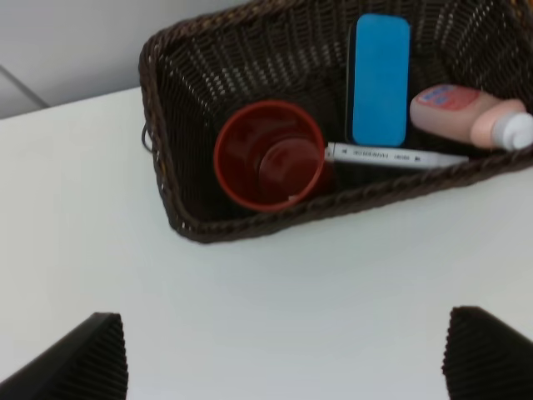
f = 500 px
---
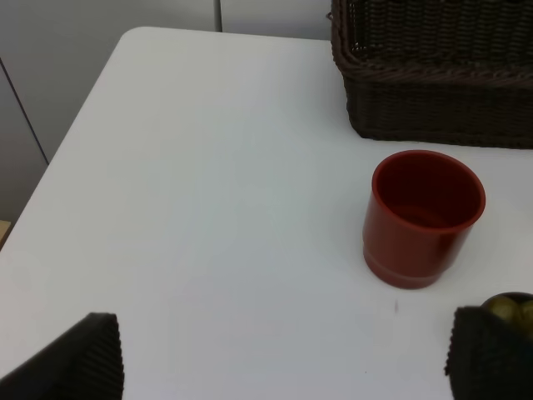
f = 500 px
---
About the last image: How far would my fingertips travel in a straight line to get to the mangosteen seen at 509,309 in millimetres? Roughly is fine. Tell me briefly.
My estimate: 274 millimetres.
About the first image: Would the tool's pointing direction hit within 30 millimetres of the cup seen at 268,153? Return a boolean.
false
